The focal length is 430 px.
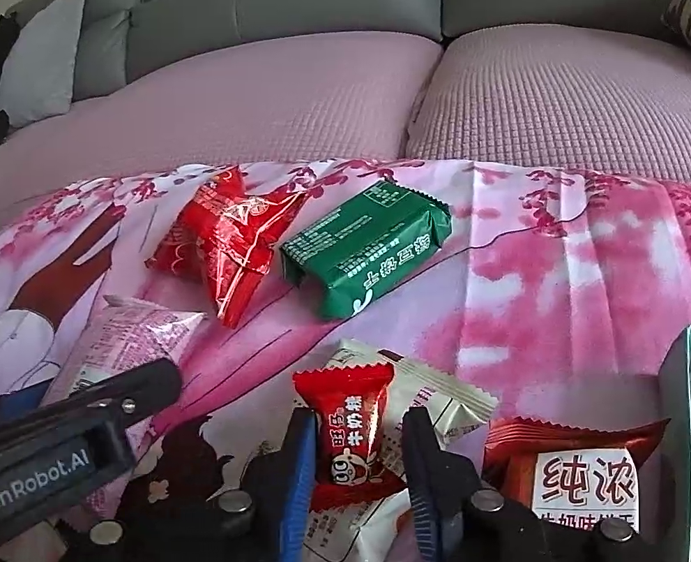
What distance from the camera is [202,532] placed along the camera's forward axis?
0.066m

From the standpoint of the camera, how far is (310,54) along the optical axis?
60.0cm

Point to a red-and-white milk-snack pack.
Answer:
(578,472)

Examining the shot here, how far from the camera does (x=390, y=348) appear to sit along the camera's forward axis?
0.167 m

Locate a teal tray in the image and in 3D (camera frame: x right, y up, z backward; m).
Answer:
(680, 373), at (0.107, -0.028, -0.105)

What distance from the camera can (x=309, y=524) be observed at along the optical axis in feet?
0.363

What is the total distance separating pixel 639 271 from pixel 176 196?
28.7 centimetres

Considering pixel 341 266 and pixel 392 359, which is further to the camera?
pixel 341 266

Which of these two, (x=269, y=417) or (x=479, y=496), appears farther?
(x=269, y=417)

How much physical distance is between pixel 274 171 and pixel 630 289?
9.34 inches

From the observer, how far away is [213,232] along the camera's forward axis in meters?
0.175

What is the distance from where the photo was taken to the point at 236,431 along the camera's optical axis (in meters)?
0.151

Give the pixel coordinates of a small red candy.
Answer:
(351, 426)

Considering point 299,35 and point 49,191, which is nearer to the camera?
point 49,191

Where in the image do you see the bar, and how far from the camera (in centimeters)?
(365,248), 18.0 centimeters

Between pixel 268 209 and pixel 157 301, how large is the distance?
0.260 feet

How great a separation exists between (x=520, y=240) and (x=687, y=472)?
138 millimetres

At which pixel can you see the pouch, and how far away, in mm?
(226, 241), 178 mm

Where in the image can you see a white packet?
[438,399]

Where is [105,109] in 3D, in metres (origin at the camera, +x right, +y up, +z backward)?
(-0.433, 0.316, -0.645)

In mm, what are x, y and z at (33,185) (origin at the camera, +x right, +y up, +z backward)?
(-459, 148, -499)

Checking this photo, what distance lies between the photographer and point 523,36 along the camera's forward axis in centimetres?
52.5

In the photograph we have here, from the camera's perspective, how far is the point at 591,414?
5.01 inches
